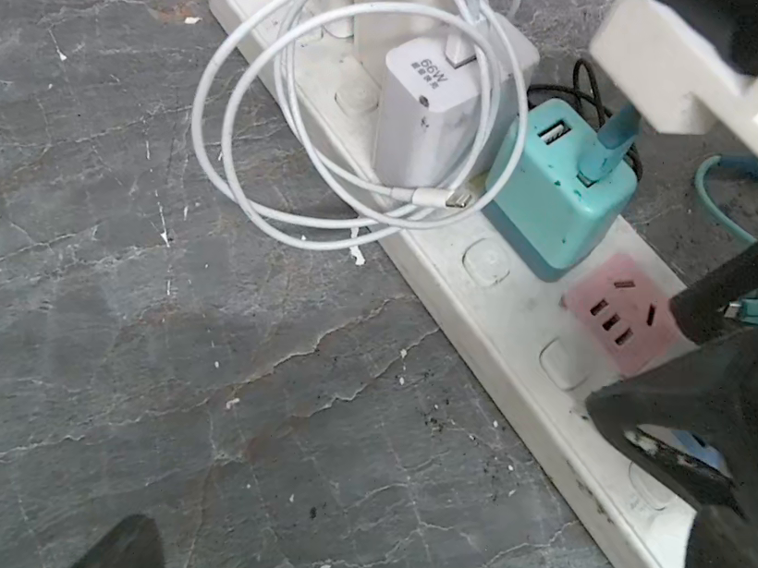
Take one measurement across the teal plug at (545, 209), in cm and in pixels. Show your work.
Real size ~ 4.8 cm
Edge pixels: (518, 253), (594, 132)
Apparent size = sqrt((594 - 518)**2 + (253 - 132)**2) = 143 px
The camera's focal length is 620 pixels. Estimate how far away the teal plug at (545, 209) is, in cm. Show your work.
Depth = focal length * real size / apparent size = 620 * 4.8 / 143 = 20.8 cm
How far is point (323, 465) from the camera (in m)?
0.21
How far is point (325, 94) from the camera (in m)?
0.25
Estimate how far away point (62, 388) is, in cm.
21.2
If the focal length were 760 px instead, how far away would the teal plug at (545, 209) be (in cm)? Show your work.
Depth = focal length * real size / apparent size = 760 * 4.8 / 143 = 25.5 cm
